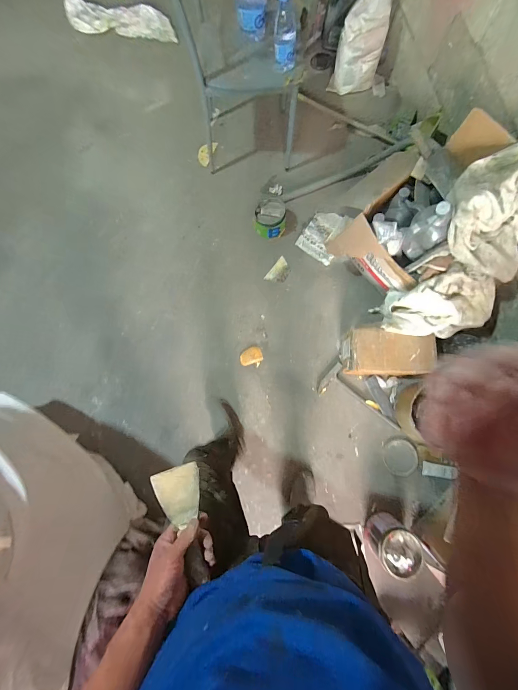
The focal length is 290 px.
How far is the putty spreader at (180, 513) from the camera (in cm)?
46.2
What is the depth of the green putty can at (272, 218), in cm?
132.6
